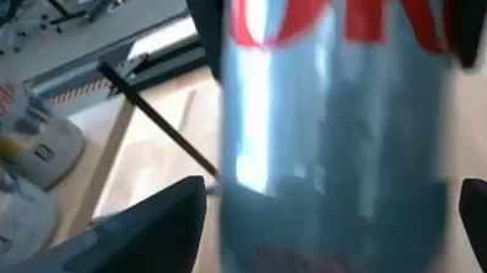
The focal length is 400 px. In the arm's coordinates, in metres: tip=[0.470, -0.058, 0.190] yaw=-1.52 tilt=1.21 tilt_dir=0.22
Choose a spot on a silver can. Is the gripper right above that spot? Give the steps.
Silver can: at (336, 66)
Going straight down, the gripper lands at: (334, 194)
Error right in the picture ≈ 0.015 m
Error up in the picture ≈ 0.001 m
Picture right, in the arm's axes = (cos(yaw), sin(yaw)) = (cos(-1.52), sin(-1.52)) = (0.051, -0.999)
Picture up, in the arm's axes = (-sin(yaw), cos(yaw)) = (0.999, 0.051)
Move = error right × picture right + error up × picture up = 0.015 × (0.051, -0.999) + 0.001 × (0.999, 0.051) = (0.002, -0.015) m
Target = tip + move = (0.470, -0.058) + (0.002, -0.015) = (0.472, -0.073) m
Length of the move = √(0.002² + (-0.015)²) = 0.015 m
Lined up (within 0.02 m)? 0.015 < 0.02, so yes
